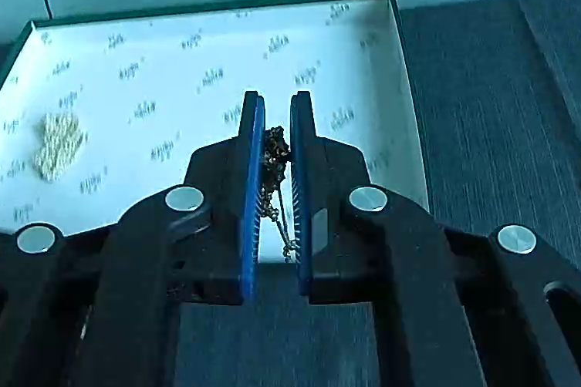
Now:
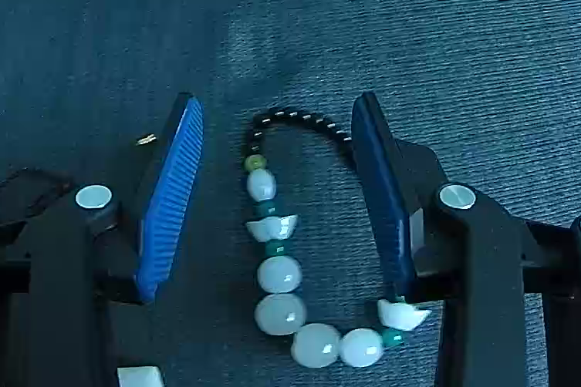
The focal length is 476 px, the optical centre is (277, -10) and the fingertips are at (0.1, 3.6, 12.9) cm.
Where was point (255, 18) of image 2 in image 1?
[358, 355]
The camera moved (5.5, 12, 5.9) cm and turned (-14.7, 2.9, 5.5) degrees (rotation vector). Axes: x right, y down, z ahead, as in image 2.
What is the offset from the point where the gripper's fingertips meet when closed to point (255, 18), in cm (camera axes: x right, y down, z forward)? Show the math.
In image 1: (358, 355)
Lens distortion: too large to triangulate
Depth by eye: about 17.9 cm
Right of the camera = (x - centre x) * depth / focal length = (255 - 277) * 17.9 / 476 = -0.8 cm
Down from the camera = (y - centre y) * depth / focal length = (18 - (-10)) * 17.9 / 476 = 1.1 cm
Offset = (right, down, depth) - fingertips = (-0.8, 1.1, 17.9) - (0.1, 3.6, 12.9) = (-0.9, -2.5, 5.0) cm
Would closing now pinch that exact spot? no
